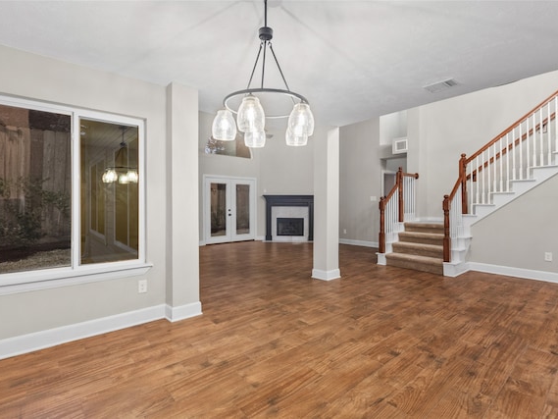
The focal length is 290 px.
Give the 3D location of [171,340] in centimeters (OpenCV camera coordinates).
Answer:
(-97, 117, 258)

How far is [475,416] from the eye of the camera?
165 centimetres

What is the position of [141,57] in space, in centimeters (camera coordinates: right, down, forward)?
(-116, -128, 242)

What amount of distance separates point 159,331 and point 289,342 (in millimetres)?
1262

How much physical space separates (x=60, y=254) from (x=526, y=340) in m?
4.23

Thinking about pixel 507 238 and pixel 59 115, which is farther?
pixel 507 238

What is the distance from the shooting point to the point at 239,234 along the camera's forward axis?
9.24m

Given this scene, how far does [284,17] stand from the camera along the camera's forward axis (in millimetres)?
1895

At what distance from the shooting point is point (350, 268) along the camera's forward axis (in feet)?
17.8

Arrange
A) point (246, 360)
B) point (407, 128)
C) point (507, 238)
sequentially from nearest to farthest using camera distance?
point (246, 360) < point (507, 238) < point (407, 128)

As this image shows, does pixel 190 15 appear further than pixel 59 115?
No

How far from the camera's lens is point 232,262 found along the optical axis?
19.7ft

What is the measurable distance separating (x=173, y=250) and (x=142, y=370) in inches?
45.5

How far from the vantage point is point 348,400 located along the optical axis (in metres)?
1.79

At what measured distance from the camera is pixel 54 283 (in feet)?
8.10

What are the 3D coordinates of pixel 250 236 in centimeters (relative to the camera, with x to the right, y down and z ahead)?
(-94, 90, 946)

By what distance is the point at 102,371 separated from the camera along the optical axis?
6.84 ft

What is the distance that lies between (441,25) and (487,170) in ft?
14.4

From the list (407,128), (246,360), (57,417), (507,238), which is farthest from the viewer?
(407,128)

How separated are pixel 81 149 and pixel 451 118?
7.02m

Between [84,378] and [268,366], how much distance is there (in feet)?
4.22

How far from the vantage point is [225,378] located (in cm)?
201

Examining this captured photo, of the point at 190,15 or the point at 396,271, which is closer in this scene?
the point at 190,15
